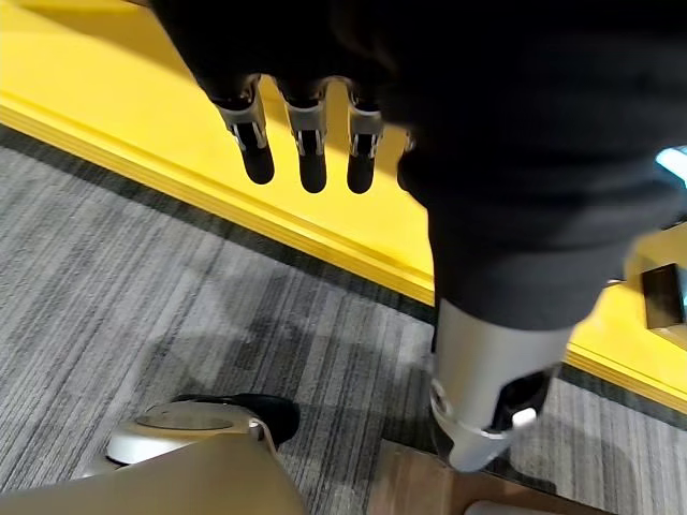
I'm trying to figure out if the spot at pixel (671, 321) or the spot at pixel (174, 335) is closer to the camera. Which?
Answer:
spot at pixel (671, 321)
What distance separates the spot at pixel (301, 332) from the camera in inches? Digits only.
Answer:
20.6
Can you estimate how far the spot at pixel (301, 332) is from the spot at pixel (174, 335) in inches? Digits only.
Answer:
7.3
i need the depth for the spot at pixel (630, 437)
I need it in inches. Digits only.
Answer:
24.9
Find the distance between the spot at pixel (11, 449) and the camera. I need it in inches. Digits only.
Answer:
15.5
